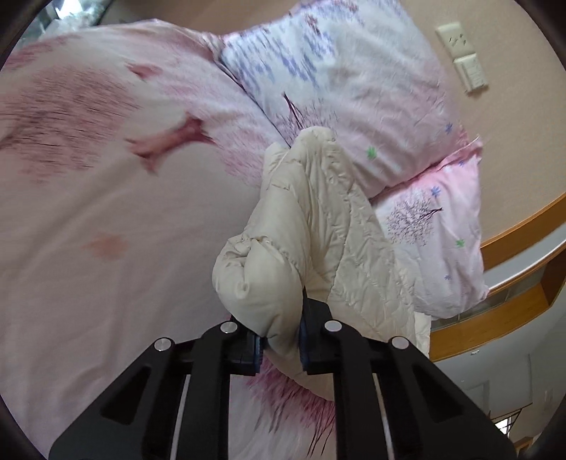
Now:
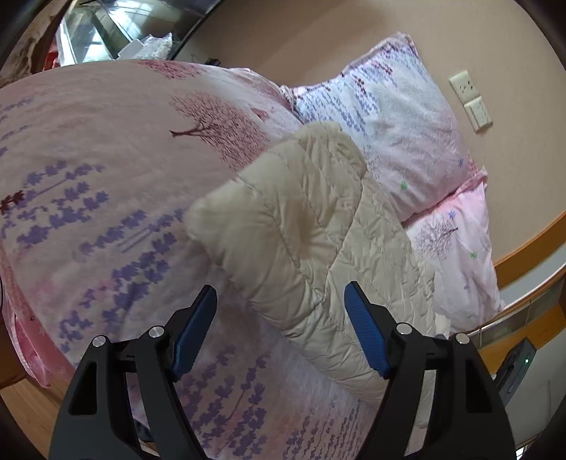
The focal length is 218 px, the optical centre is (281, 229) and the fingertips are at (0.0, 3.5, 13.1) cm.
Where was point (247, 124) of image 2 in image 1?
[105, 92]
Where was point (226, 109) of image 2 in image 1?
[73, 80]
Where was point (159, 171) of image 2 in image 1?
out of view
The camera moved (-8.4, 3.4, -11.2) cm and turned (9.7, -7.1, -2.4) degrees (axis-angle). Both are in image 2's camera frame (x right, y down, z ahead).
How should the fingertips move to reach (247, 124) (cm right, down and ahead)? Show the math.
In image 1: (105, 92)
Lens distortion: too large to triangulate
Depth by eye ≈ 24.7 cm
Right of the camera ≈ -4.2 cm
Down from the camera ≈ -13.1 cm
Offset = (right, down, depth) − fingertips = (-4.2, -13.1, 24.7) − (0.0, 3.5, 13.1) = (-4.2, -16.6, 11.6) cm
Would the fingertips close on that exact spot? no
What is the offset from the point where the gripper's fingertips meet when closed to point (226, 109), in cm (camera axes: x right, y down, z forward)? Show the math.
In image 1: (73, 80)
Lens distortion: too large to triangulate
Depth by eye ≈ 22.6 cm
Right of the camera ≈ -6.6 cm
Down from the camera ≈ -14.3 cm
Offset = (right, down, depth) − fingertips = (-6.6, -14.3, 22.6) − (0.0, 3.5, 13.1) = (-6.6, -17.8, 9.5) cm
Would the fingertips close on that exact spot? no
